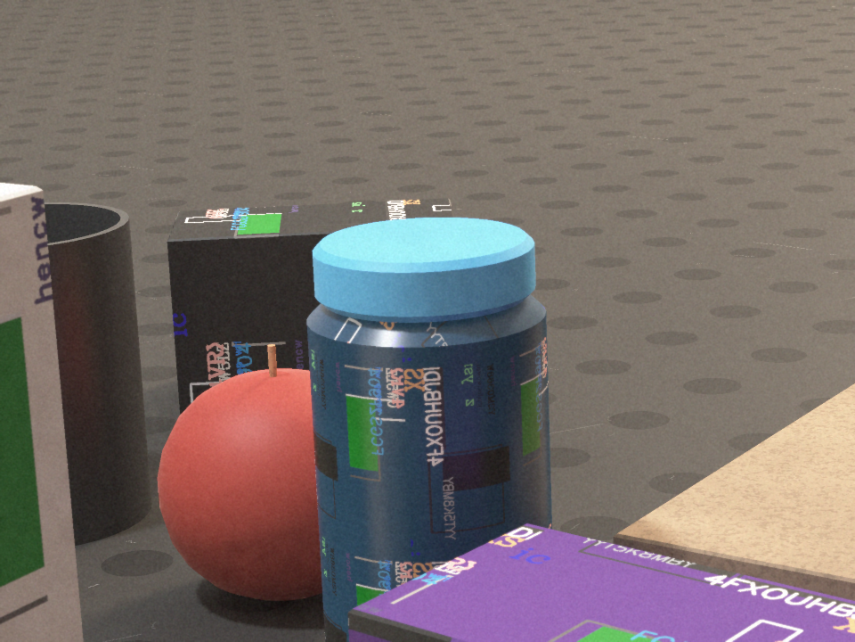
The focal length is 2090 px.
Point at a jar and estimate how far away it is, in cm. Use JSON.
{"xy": [424, 400], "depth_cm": 51.0}
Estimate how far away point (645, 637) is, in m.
0.436
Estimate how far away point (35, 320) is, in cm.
39.2
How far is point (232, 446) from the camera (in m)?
0.640
